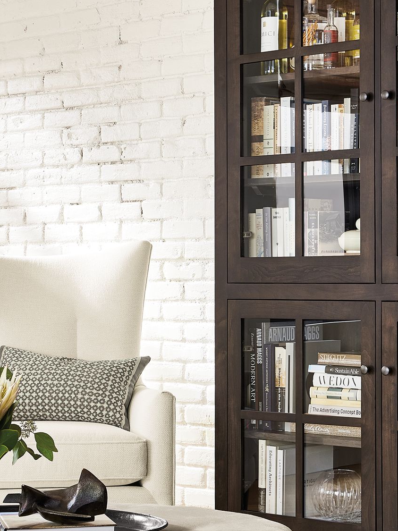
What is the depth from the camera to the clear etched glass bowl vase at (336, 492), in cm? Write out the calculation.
Edges: (305, 495), (361, 495)
True size across the line of sight: about 16.1 cm
Apparent size = 361 - 305 = 56 px
Focal length: about 1400 px
Distance = focal length * true size / apparent size = 1400 * 16.1 / 56 = 402.5 cm
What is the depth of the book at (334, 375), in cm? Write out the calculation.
Edges: (309, 373), (360, 377)
True size across the line of sight: about 14.6 cm
Apparent size = sqrt((360 - 309)^2 + (377 - 373)^2) = 51 px
Distance = focal length * true size / apparent size = 1400 * 14.6 / 51 = 400.8 cm
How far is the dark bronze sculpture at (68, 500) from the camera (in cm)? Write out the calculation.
Edges: (18, 509), (106, 491)
True size across the line of sight: about 17.6 cm
Apparent size = sqrt((106 - 18)^2 + (509 - 491)^2) = 90 px
Distance = focal length * true size / apparent size = 1400 * 17.6 / 90 = 273.8 cm
